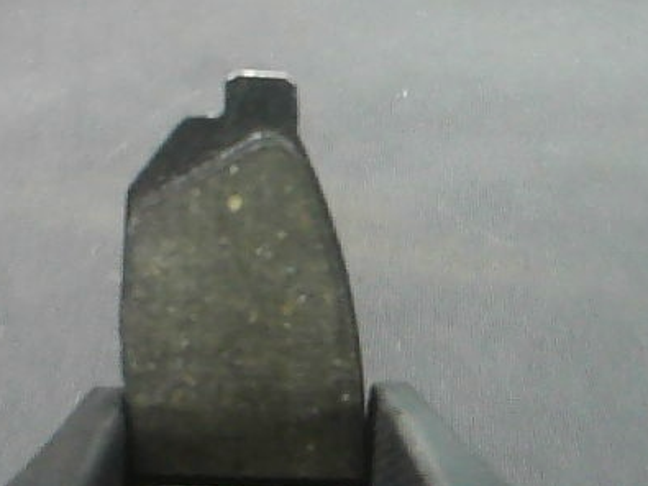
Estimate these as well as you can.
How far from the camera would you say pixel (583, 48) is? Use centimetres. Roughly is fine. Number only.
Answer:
62
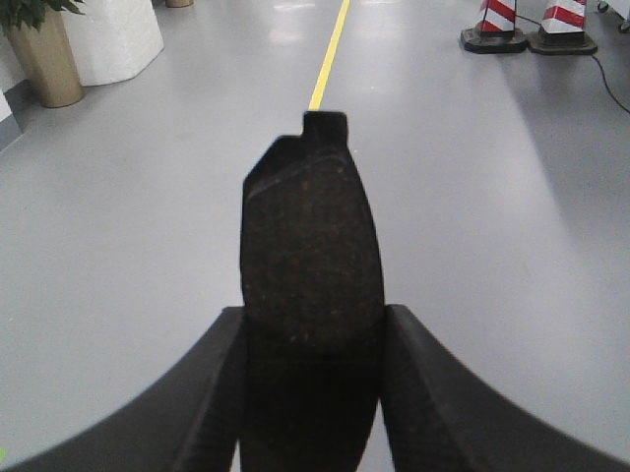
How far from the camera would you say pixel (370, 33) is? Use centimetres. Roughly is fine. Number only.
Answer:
343
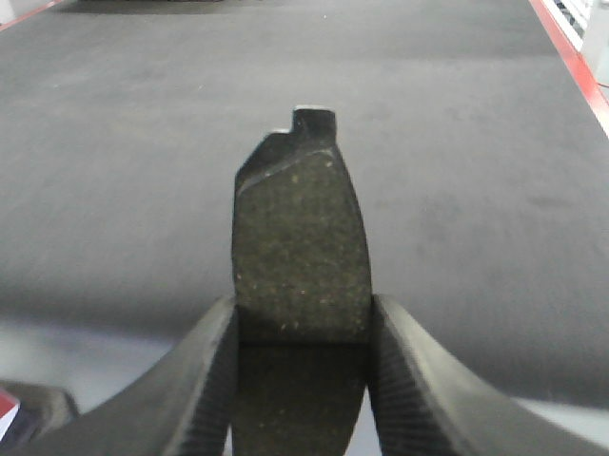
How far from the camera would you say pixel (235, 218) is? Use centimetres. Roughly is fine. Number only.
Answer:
12
